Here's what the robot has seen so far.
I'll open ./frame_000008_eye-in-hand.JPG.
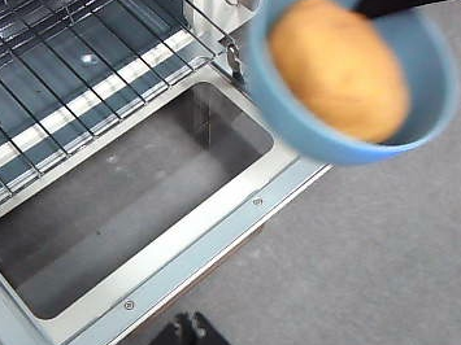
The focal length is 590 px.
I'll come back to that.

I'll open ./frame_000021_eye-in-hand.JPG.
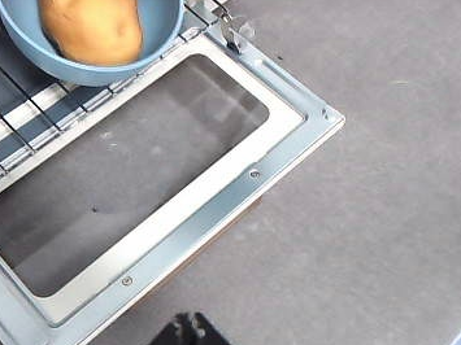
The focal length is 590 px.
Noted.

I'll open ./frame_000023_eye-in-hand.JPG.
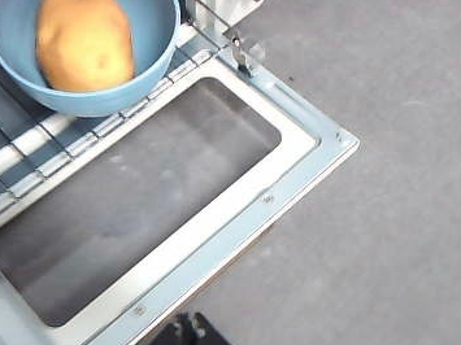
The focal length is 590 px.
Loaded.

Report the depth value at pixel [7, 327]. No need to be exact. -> 37 centimeters
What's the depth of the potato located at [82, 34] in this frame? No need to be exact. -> 40 centimeters
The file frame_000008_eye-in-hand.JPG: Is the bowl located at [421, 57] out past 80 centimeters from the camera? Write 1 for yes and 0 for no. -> 0
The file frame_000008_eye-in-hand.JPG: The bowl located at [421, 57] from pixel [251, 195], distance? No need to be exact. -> 15 centimeters
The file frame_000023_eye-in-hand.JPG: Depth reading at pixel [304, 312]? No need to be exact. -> 42 centimeters
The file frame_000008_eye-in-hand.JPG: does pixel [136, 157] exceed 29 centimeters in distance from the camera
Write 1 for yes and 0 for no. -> 1
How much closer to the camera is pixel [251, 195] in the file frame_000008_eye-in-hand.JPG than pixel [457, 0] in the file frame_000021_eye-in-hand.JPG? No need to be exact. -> 14 centimeters
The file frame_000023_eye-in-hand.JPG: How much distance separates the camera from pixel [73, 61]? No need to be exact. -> 39 centimeters
